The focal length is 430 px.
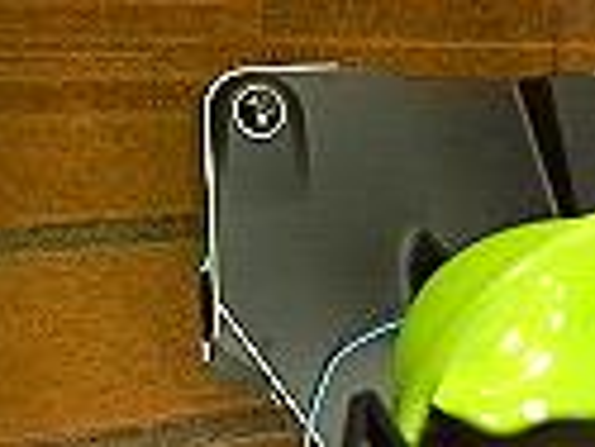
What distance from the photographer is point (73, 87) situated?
0.688 m

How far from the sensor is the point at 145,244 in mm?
692

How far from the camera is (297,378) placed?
401 mm

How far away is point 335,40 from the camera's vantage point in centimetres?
77.0

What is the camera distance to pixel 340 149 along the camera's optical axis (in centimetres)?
44.8

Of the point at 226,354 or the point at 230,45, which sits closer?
the point at 226,354

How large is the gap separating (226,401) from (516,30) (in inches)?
34.36

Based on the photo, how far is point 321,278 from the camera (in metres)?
0.421

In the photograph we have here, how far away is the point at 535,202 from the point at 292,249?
306mm

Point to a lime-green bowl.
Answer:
(578,320)

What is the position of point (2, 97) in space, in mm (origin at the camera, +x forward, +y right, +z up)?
(671, -450, 193)

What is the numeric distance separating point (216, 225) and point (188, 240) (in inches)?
11.83

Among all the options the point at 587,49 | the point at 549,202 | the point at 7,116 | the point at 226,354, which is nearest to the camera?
the point at 226,354

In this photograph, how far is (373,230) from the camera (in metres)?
0.438

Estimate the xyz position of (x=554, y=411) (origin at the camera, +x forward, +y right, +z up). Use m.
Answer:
(0.132, 0.080, -0.059)

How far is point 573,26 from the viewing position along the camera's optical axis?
0.863 m

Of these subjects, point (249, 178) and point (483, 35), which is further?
point (483, 35)

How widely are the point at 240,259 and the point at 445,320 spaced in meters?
0.302
